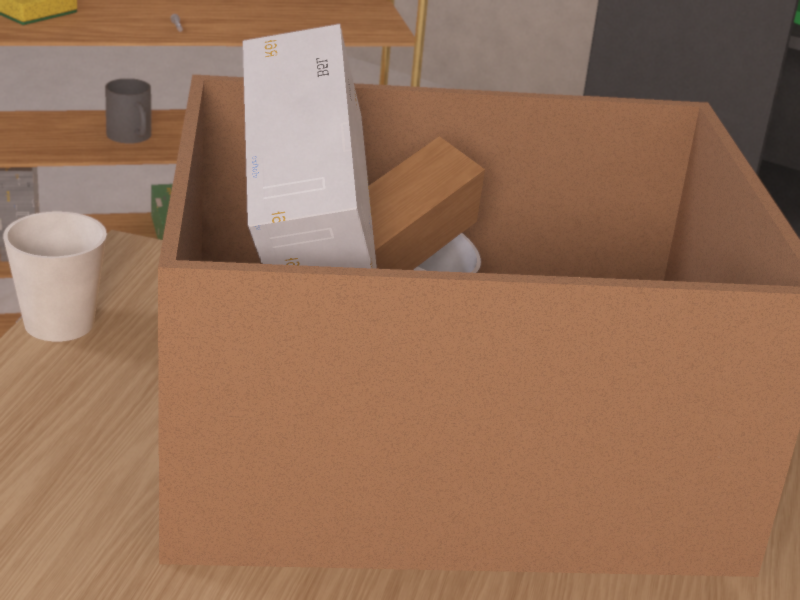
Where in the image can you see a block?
(423,204)

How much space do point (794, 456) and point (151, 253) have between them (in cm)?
58.3

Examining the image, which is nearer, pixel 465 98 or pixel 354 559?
pixel 354 559

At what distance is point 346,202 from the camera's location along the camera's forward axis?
0.83 m

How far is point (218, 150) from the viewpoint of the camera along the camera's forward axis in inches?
41.99

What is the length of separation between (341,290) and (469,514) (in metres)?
0.19

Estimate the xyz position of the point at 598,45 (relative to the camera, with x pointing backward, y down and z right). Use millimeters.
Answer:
(-2012, -370, 289)

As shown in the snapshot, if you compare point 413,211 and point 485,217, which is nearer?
point 413,211

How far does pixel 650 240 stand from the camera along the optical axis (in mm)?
1131

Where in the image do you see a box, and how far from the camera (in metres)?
(305, 152), 0.866 metres

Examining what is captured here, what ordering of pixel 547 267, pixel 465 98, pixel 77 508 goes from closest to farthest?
pixel 77 508 < pixel 465 98 < pixel 547 267

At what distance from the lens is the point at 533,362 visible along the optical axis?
835 millimetres

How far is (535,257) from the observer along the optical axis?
1.13 meters

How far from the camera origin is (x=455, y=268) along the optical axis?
107.3cm

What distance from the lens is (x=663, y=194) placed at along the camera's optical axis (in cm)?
111.1

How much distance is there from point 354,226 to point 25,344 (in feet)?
1.26

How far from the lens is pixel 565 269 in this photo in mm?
1140

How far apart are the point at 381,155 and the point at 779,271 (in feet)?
1.09

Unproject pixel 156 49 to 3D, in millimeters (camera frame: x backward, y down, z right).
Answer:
(-4047, -733, -712)
